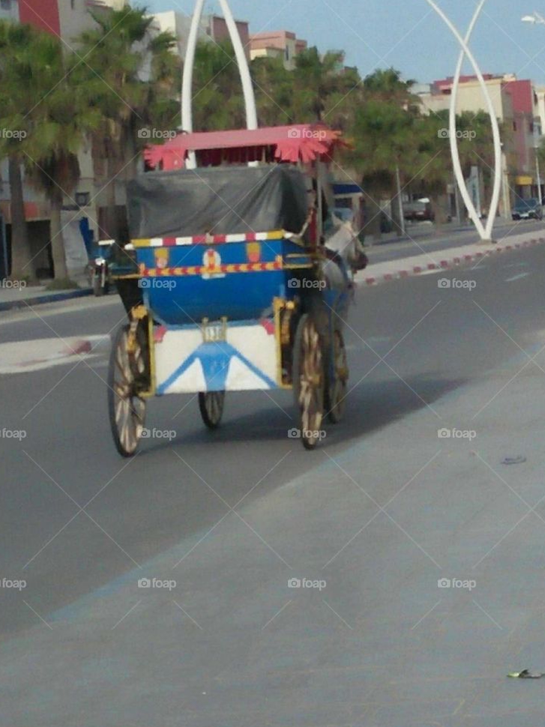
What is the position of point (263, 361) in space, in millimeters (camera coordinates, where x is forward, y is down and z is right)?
(11894, -14, -67)

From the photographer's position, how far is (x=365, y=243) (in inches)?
3090

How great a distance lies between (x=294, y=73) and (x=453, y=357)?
61.0 meters

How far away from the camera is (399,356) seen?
18.7 meters

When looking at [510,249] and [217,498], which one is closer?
[217,498]

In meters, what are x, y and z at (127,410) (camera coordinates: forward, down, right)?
(11.90, 0.35, -1.08)

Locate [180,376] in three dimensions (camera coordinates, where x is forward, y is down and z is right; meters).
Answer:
(11.97, 0.10, -0.69)

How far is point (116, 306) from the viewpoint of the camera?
119 feet

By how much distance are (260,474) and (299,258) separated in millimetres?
1969

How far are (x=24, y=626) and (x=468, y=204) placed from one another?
5159cm

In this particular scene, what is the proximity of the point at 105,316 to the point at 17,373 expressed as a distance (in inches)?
483

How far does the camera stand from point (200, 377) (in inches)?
470

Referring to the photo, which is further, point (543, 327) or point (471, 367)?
point (543, 327)

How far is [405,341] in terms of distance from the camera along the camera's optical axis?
2063 centimetres

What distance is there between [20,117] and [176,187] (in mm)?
36554

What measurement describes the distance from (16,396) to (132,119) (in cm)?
3392

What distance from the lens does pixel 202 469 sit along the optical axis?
1118 cm

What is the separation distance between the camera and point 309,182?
13.0 m

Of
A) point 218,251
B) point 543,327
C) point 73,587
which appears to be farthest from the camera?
point 543,327

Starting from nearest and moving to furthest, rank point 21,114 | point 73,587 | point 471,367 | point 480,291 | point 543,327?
point 73,587
point 471,367
point 543,327
point 480,291
point 21,114

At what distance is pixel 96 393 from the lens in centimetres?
1644

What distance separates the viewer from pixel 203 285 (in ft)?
39.0

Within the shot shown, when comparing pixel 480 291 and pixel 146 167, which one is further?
pixel 480 291
